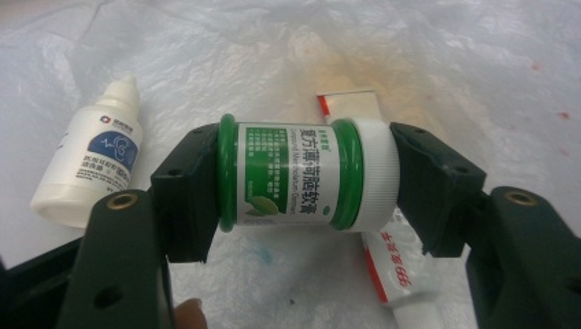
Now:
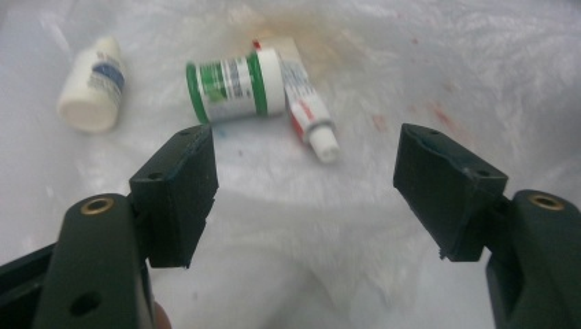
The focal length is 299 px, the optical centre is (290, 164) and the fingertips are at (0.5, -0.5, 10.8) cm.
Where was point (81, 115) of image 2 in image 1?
[67, 215]
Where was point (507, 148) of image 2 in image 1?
out of view
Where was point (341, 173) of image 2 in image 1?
out of view
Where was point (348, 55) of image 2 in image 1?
[459, 132]
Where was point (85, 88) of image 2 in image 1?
[74, 182]
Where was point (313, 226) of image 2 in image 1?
out of view
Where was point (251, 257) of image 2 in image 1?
out of view
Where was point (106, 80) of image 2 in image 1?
[107, 162]
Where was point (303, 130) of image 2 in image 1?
[388, 299]
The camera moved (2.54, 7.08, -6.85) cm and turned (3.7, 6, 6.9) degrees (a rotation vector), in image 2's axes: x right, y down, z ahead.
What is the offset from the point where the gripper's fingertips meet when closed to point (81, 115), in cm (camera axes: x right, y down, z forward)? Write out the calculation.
Match in image 1: (67, 215)
Lens distortion: small
With the camera's turn undone = (67, 215) rotated by (-3.7, -6, -6.9) degrees = (20, 272)
Shift in y = 272 - 115 = 157 px
Pixels from centre = 272 - 164 = 108 px
Depth = (focal length * move down - pixels from centre * move ahead) / shift = (299 * 7.08 - 108 * (-6.85)) / 157 = (2116.92 - (-739.8)) / 157 = 2856.72 / 157 = 18.2 cm
Right of the camera ~ -12.9 cm
Down from the camera ~ -3.0 cm
Offset = (right, down, depth) - fingertips = (-12.9, -3.0, 18.2) - (0.5, -0.5, 10.8) = (-13.4, -2.5, 7.4) cm
Would closing now pinch that exact spot? no
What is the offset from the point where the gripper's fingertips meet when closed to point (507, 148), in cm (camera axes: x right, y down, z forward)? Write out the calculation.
Match in image 1: out of view, so can't triangulate
Depth ~ 18.8 cm
Right of the camera ~ 13.8 cm
Down from the camera ~ -1.0 cm
Offset = (right, down, depth) - fingertips = (13.8, -1.0, 18.8) - (0.5, -0.5, 10.8) = (13.3, -0.5, 8.0) cm
Would closing now pinch that exact spot? no
